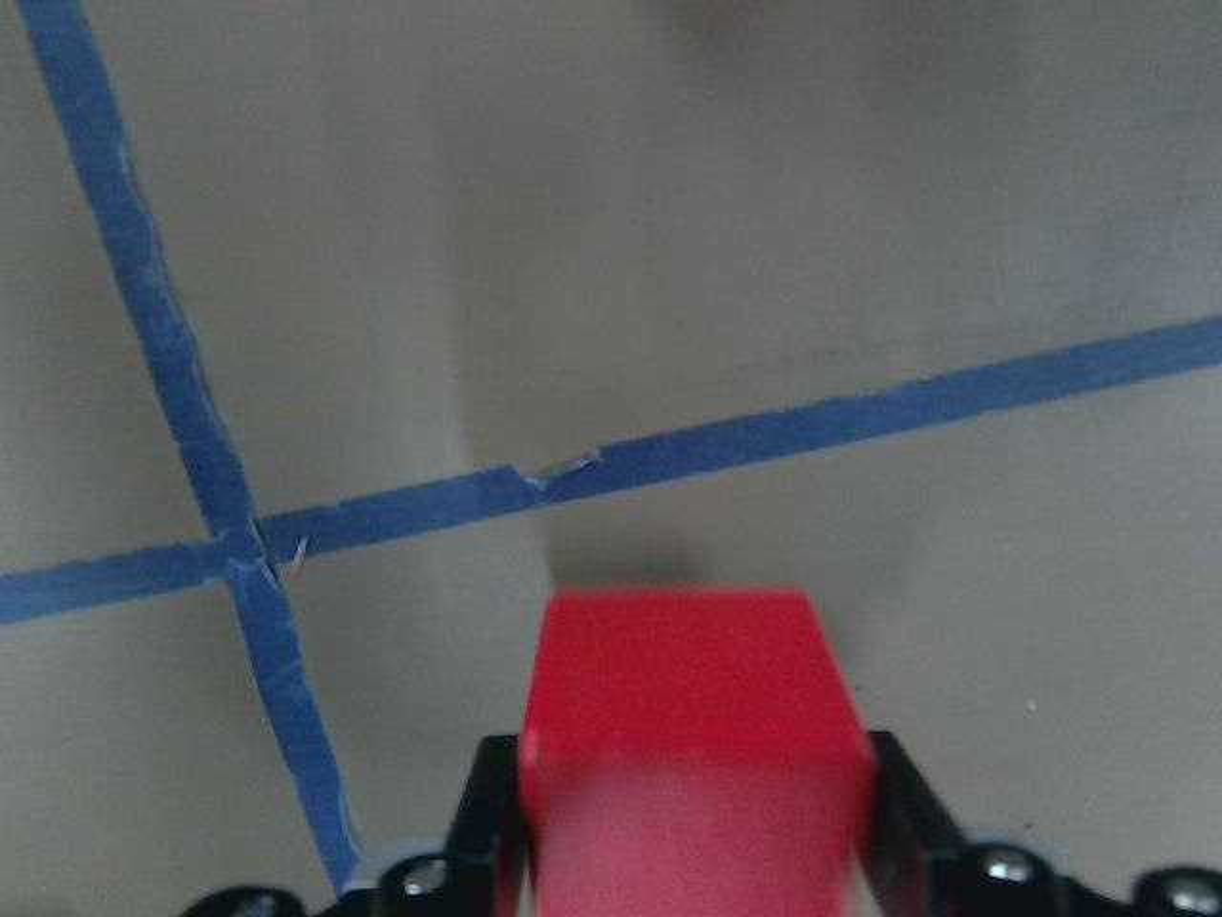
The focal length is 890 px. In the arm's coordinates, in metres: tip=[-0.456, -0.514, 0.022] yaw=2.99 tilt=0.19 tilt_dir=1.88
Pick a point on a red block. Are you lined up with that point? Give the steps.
Red block: at (697, 765)
Spot straight below the gripper: (684, 779)
Gap right in the picture: about -0.001 m
Gap up in the picture: about 0.021 m
Picture right, in the arm's axes = (cos(yaw), sin(yaw)) = (cos(2.99), sin(2.99)) = (-0.989, 0.151)
Picture up, in the arm's axes = (-sin(yaw), cos(yaw)) = (-0.151, -0.989)
Move = gap right * picture right + gap up * picture up = -0.001 * (-0.989, 0.151) + 0.021 * (-0.151, -0.989) = (-0.002, -0.021) m
Target = tip + move = (-0.456, -0.514) + (-0.002, -0.021) = (-0.458, -0.535) m
Length of the move = sqrt((-0.002)^2 + (-0.021)^2) = 0.021 m
Lined up (within 0.02 m)? 0.021 >= 0.02, so no
